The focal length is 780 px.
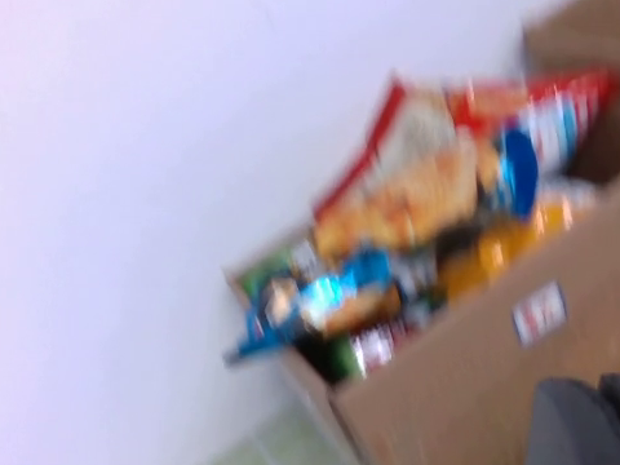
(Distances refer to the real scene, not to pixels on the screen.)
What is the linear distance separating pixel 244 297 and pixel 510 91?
0.878 feet

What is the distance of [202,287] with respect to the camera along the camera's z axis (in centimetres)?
66.8

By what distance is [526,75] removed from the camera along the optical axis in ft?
2.412

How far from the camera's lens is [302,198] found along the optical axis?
2.234ft

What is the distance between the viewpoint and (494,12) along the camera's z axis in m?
0.699

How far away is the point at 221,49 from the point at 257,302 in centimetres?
19.9

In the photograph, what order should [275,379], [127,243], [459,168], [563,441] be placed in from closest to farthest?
[563,441]
[459,168]
[127,243]
[275,379]

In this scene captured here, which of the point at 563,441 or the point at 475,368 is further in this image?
the point at 475,368

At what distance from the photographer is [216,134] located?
62.6cm

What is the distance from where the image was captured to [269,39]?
2.030 feet

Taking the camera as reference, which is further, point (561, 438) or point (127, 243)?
point (127, 243)

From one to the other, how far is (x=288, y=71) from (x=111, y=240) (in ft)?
0.649

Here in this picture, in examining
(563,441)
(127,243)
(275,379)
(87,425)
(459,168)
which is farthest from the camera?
(275,379)

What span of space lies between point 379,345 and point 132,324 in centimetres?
21.0

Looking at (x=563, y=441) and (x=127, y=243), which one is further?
(x=127, y=243)

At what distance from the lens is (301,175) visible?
673 mm

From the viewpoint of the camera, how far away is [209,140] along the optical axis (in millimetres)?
626

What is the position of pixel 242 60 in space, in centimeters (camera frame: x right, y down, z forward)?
(-5.4, -13.6, 61.5)

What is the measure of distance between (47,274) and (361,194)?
253 millimetres

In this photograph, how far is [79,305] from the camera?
2.053 feet

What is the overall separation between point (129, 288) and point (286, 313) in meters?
0.176

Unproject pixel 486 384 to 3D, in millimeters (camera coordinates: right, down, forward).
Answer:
(114, 98, 511)

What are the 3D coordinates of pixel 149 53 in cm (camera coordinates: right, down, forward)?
(-12.0, -13.4, 58.1)
